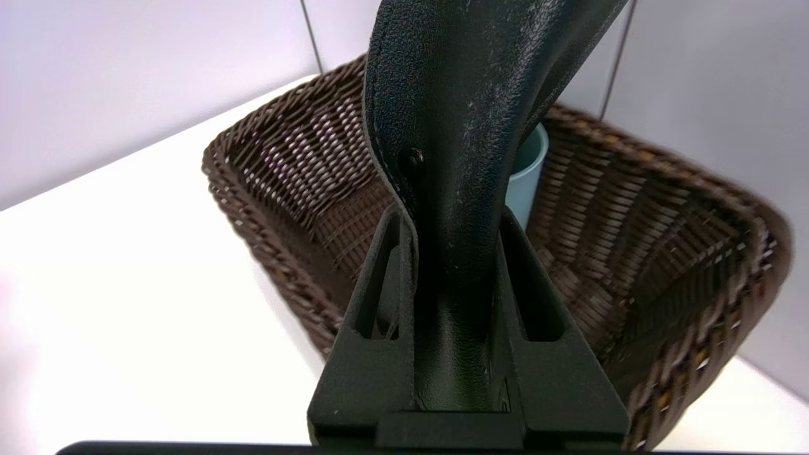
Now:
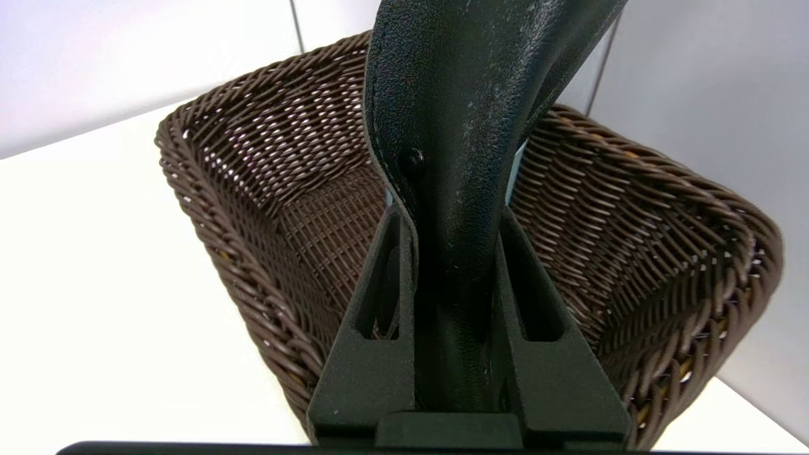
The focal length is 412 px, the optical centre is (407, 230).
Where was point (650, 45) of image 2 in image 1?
[658, 52]
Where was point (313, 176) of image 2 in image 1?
[342, 186]
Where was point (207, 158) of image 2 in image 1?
[248, 179]
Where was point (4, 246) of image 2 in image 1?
[70, 268]
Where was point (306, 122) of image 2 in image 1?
[333, 137]
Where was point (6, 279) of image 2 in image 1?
[76, 298]
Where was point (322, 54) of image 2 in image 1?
[344, 71]
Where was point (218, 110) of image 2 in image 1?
[254, 133]
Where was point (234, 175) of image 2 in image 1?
[271, 193]
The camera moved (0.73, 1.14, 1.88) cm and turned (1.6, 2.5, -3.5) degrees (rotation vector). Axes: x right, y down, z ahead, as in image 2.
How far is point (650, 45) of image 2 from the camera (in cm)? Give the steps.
Same point in image 1: (658, 52)
Lens distortion: small
Corrected for the turn = (658, 52) rotated by (-1.6, -2.5, 3.5) degrees = (641, 84)
Parallax in y = 84 − 45 = 39 px
Pixels from centre = 84 − 230 = -146 px
Depth = (focal length × move down − pixels from centre × move ahead) / parallax = (412 × 1.14 − (-146) × 1.88) / 39 = (469.68 − (-274.48)) / 39 = 744.16 / 39 = 19.1 cm
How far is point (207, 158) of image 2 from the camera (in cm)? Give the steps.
Same point in image 1: (248, 179)
Lens distortion: small
Corrected for the turn = (248, 179) rotated by (-1.6, -2.5, 3.5) degrees = (231, 180)
Parallax in x = 231 − 207 = 24 px
Pixels from centre = 231 − 407 = -176 px
Depth = (focal length × move right − pixels from centre × move ahead) / parallax = (412 × 0.73 − (-176) × 1.88) / 24 = (300.76 − (-330.88)) / 24 = 631.64 / 24 = 26.3 cm
